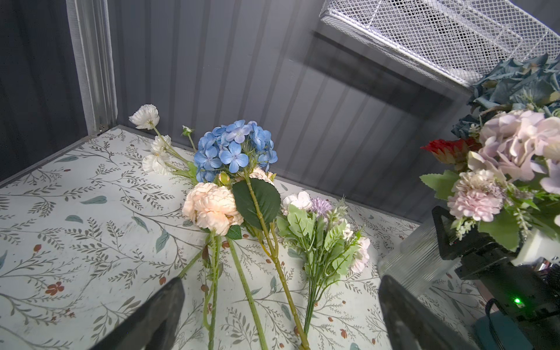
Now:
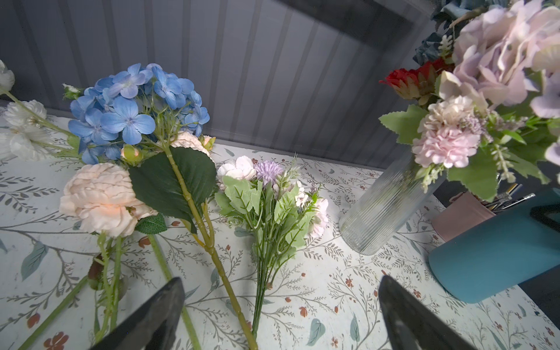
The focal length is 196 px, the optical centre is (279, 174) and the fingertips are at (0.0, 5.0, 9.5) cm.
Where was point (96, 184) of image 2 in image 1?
[214, 196]
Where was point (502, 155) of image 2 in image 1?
[523, 217]
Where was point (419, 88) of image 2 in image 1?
[455, 157]
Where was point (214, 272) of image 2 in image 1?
[272, 279]
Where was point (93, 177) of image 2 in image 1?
[207, 191]
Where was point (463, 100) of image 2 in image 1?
[486, 172]
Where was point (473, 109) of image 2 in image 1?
[494, 180]
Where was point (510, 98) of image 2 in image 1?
[523, 176]
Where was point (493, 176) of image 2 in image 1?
[515, 232]
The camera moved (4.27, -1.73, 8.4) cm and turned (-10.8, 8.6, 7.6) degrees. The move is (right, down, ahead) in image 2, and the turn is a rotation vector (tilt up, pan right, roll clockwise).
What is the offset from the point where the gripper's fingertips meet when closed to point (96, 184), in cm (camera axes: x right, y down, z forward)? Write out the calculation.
Same point in image 1: (214, 196)
Lens distortion: small
Without the rotation = (214, 196) rotated by (10.8, -8.6, -7.6) degrees = (181, 170)
Disparity in x = 181 − 96 = 85 px
Pixels from centre = 181 − 279 = -98 px
Depth = (focal length × move right − pixels from centre × move ahead) ÷ disparity = (196 × 4.27 − (-98) × 8.4) ÷ 85 = (836.92 − (-823.2)) ÷ 85 = 1660.12 ÷ 85 = 19.5 cm
Right of the camera = (x − centre x) × depth ÷ focal length = (96 − 279) × 19.5 ÷ 196 = -18.2 cm
Down from the camera = (y − centre y) × depth ÷ focal length = (184 − 174) × 19.5 ÷ 196 = 1.0 cm
From the fingertips = (right, down, depth) − fingertips = (-18.2, 1.0, 19.5) − (0.0, 5.0, 9.5) = (-18.2, -4.0, 10.0) cm
Would closing now pinch that exact spot? no
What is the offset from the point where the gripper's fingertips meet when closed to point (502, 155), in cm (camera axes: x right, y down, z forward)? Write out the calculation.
Same point in image 1: (523, 217)
Lens distortion: small
Without the rotation = (523, 217) rotated by (10.8, -8.6, -7.6) degrees = (459, 150)
Disparity in x = 459 − 502 = -43 px
Pixels from centre = 459 − 279 = 180 px
Depth = (focal length × move right − pixels from centre × move ahead) ÷ disparity = (196 × 4.27 − 180 × 8.4) ÷ (-43) = (836.92 − 1512) ÷ (-43) = -675.08 ÷ (-43) = 15.7 cm
Right of the camera = (x − centre x) × depth ÷ focal length = (502 − 279) × 15.7 ÷ 196 = 17.9 cm
Down from the camera = (y − centre y) × depth ÷ focal length = (155 − 174) × 15.7 ÷ 196 = -1.5 cm
From the fingertips = (right, down, depth) − fingertips = (17.9, -1.5, 15.7) − (0.0, 5.0, 9.5) = (17.9, -6.5, 6.2) cm
Would closing now pinch that exact spot? no
